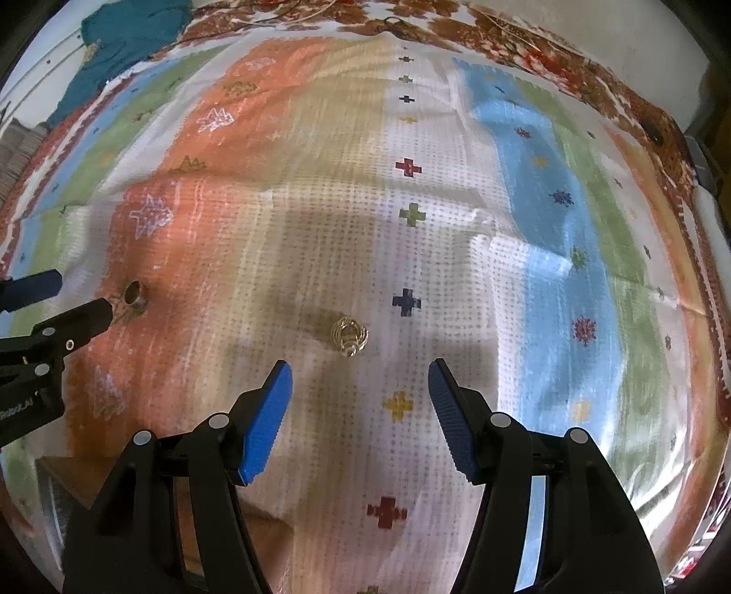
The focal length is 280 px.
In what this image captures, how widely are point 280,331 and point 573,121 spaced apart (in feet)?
1.661

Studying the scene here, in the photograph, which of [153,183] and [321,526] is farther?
[153,183]

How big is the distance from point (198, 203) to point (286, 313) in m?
0.107

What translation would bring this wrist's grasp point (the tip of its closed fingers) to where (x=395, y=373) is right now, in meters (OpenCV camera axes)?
(0.015, 0.002, 0.011)

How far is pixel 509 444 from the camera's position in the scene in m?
0.064

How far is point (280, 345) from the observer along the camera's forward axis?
0.470 feet

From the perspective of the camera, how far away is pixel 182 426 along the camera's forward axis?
12.2 cm

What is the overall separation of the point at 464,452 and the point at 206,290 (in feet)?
0.515

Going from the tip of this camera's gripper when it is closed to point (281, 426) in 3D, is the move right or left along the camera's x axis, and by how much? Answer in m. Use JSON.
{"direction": "left", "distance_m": 0.044}

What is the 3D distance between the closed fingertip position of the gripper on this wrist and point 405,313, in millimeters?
42

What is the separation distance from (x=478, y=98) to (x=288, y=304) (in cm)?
31.9

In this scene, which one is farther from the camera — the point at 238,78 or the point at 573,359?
the point at 238,78

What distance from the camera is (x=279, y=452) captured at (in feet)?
0.408

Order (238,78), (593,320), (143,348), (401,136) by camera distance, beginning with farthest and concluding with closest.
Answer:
(238,78)
(401,136)
(593,320)
(143,348)

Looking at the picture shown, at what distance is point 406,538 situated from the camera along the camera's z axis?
102mm

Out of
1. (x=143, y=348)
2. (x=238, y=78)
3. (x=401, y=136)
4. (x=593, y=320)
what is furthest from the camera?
(x=238, y=78)

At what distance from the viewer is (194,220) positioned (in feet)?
0.539

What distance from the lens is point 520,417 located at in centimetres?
13.8

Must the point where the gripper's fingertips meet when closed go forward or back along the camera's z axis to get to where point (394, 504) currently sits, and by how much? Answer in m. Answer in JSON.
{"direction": "back", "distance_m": 0.018}

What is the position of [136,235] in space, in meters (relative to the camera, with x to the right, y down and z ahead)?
(-0.170, -0.047, 0.154)

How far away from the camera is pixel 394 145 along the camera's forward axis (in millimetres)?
198

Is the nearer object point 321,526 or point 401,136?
point 321,526

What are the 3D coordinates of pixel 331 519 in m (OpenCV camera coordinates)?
(-0.017, 0.113, 0.110)

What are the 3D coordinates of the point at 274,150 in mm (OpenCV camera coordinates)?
(-71, -117, 191)

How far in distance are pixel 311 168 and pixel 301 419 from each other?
6.33 inches

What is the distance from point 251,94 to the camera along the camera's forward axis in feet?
0.735

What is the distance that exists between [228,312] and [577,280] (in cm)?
24.0
